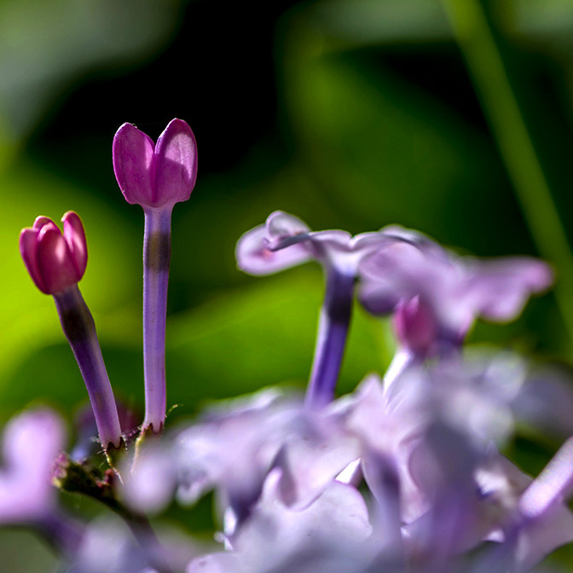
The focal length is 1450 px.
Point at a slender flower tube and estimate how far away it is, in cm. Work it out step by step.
Location: (156, 199)
Edges: (153, 429), (169, 122)
Size in pixels = √((169 - 153)² + (429 - 122)²) = 307 px
True size ≈ 1.4 cm
Distance from the camera = focal length · true size / size in pixels = 1450 · 1.4 / 307 = 6.6 cm
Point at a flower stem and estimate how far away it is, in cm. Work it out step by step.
Location: (154, 310)
Edges: (154, 430), (156, 208)
Size in pixels = √((156 - 154)² + (430 - 208)²) = 222 px
True size ≈ 1.0 cm
Distance from the camera = focal length · true size / size in pixels = 1450 · 1.0 / 222 = 6.5 cm
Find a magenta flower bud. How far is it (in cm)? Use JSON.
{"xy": [155, 164], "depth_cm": 6.6}
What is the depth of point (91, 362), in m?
0.066
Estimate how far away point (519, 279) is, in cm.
8.0
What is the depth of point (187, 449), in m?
0.061
